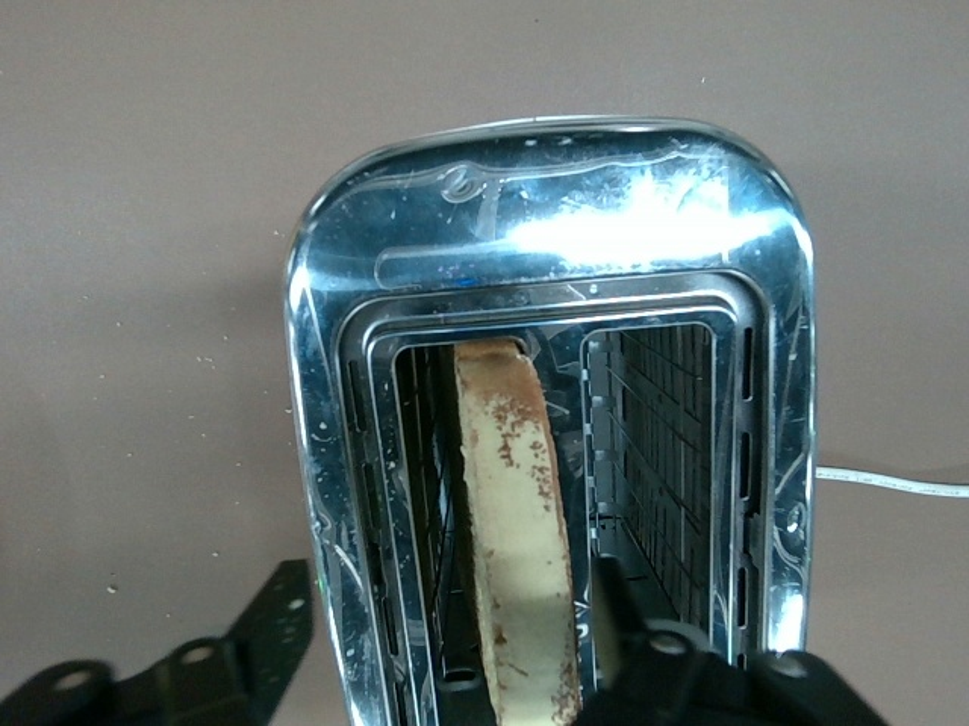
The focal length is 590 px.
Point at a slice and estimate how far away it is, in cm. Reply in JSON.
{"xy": [520, 543], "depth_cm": 12.4}
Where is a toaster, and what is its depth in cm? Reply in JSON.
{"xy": [633, 248], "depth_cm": 15.3}
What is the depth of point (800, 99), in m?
0.317
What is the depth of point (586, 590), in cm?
18.4
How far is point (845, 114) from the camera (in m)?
0.319
